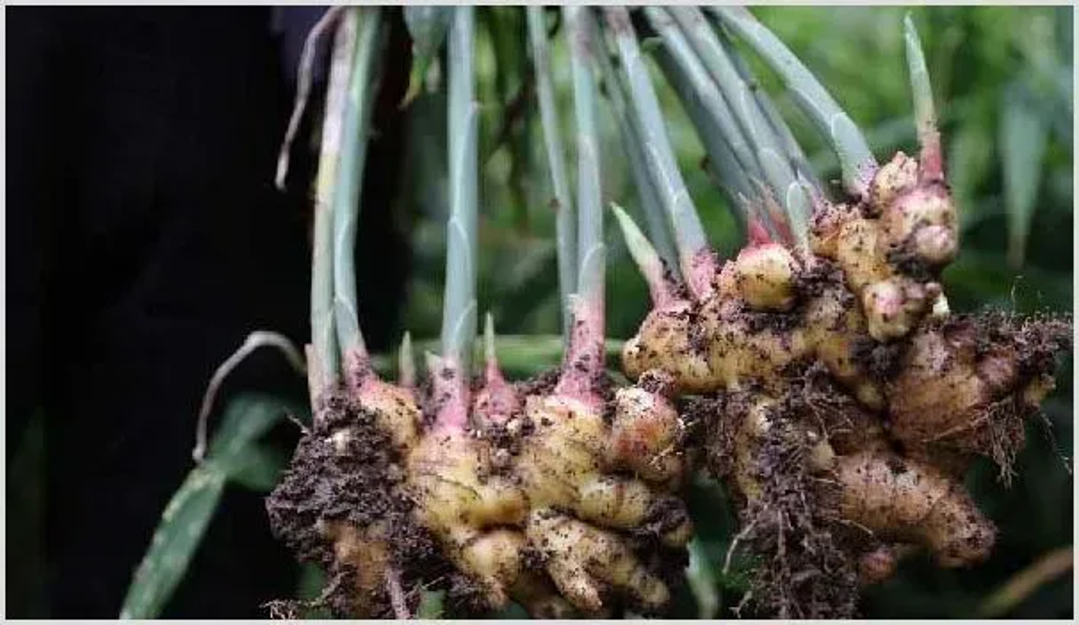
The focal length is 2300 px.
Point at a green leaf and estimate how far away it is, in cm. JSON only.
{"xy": [1021, 166], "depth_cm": 131.9}
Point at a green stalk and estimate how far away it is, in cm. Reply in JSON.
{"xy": [326, 212], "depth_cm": 90.3}
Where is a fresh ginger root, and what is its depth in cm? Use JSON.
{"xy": [551, 490], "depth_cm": 83.2}
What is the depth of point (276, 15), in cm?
110.2
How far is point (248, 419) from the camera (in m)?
1.098
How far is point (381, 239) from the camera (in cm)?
121.1
